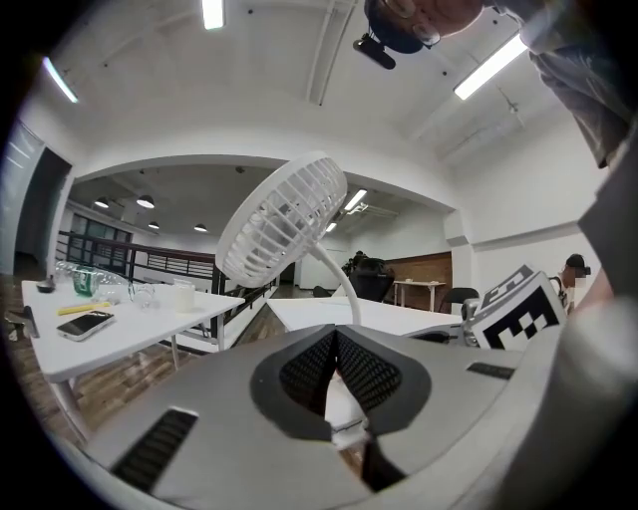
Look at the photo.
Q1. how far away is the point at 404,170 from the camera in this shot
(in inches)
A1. The point at 404,170 sits about 76 in away.

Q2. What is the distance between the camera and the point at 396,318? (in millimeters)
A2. Depth: 533 mm.

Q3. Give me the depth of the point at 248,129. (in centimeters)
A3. Estimated at 143 cm.

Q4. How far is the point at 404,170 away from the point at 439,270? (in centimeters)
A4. It's about 223 cm.

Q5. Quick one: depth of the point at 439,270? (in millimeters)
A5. Close to 2824 mm.

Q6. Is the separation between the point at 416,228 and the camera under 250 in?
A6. yep

